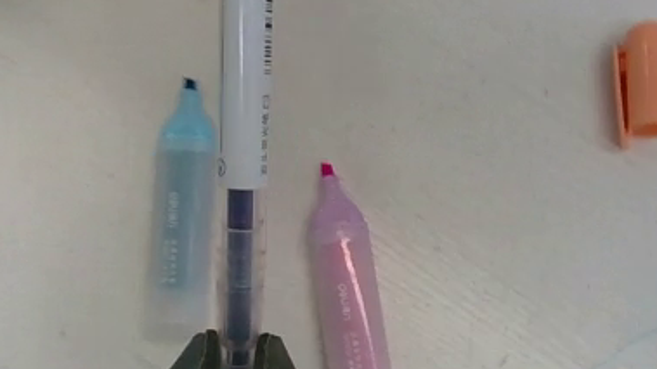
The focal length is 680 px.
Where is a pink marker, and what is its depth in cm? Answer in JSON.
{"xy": [354, 335], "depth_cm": 25.9}
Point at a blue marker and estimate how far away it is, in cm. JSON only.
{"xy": [181, 239], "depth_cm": 26.7}
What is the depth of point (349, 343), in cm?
26.0
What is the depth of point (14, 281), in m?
0.283
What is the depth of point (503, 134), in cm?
26.9
